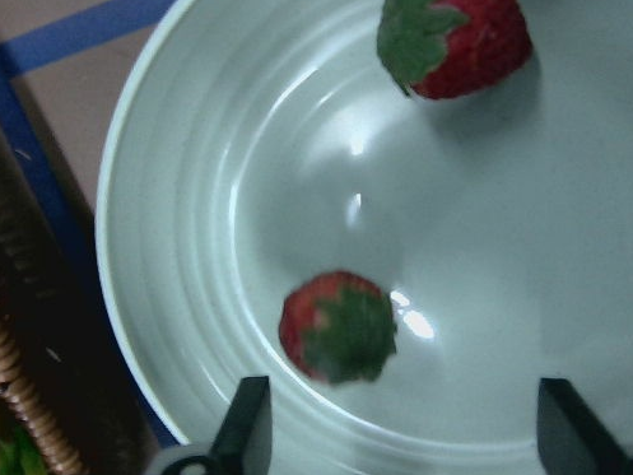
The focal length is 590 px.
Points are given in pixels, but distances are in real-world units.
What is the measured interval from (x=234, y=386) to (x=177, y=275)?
0.131 ft

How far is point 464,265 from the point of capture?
16.9 cm

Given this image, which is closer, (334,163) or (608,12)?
(608,12)

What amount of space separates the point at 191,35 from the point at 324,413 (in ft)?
0.397

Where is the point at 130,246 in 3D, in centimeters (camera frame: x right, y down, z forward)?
(-5.0, 0.2, 16.3)

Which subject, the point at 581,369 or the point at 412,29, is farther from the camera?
the point at 581,369

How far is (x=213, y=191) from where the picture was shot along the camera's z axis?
0.167 m

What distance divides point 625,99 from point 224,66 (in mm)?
102

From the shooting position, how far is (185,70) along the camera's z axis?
0.146 m

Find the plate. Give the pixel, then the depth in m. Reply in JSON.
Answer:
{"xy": [189, 226], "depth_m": 0.169}

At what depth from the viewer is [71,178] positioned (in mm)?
180

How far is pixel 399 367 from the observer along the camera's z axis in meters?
0.184

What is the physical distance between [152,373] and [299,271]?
51 millimetres

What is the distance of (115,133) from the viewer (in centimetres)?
14.7

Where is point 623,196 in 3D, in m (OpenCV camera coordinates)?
(0.083, -0.011, 0.155)

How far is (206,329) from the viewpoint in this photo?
180 millimetres

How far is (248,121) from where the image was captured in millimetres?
160

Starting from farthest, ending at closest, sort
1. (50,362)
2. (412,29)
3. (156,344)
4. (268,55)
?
(50,362), (156,344), (268,55), (412,29)
